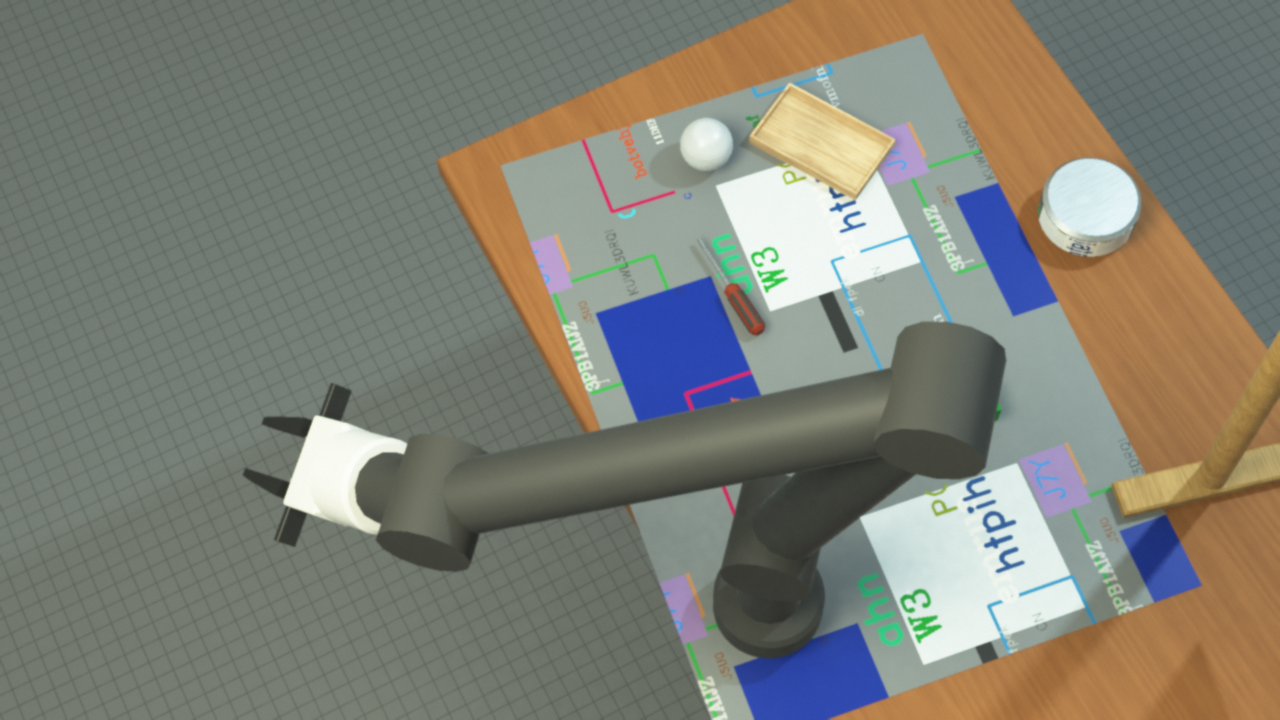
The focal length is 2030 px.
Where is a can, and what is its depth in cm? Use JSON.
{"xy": [1089, 207], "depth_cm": 175.9}
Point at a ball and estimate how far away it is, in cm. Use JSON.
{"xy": [706, 144], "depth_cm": 178.3}
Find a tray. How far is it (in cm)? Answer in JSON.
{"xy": [822, 141], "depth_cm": 183.0}
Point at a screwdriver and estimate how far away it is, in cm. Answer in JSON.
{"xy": [738, 299], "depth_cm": 174.8}
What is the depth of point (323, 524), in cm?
249.7
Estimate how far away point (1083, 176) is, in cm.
177.2
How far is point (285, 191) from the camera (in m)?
2.71
